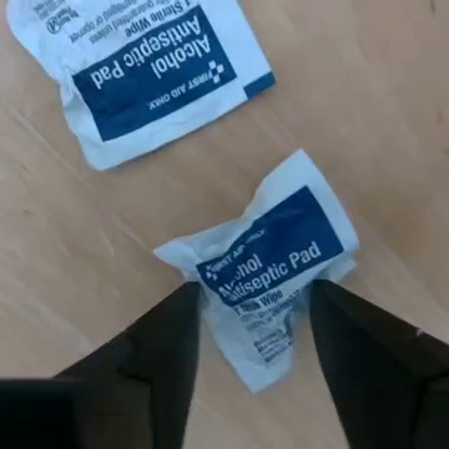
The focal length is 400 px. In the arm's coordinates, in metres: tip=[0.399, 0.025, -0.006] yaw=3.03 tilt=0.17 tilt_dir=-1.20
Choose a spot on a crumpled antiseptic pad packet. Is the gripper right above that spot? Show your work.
Crumpled antiseptic pad packet: at (266, 265)
Spot straight below the gripper: (254, 295)
Offset right in the image ~ 0.003 m
Offset up in the image ~ 0.012 m
Image right, in the arm's axes = (cos(yaw), sin(yaw)) = (cos(3.03), sin(3.03)) = (-0.994, 0.111)
Image up, in the arm's axes = (-sin(yaw), cos(yaw)) = (-0.111, -0.994)
Move = offset right * image right + offset up * image up = 0.003 * (-0.994, 0.111) + 0.012 * (-0.111, -0.994) = (-0.004, -0.012) m
New position = tip + move = (0.399, 0.025) + (-0.004, -0.012) = (0.395, 0.013) m
Length of the move = sqrt((-0.004)**2 + (-0.012)**2) = 0.013 m
Lined up (within 0.02 m)? 0.013 < 0.02, so yes
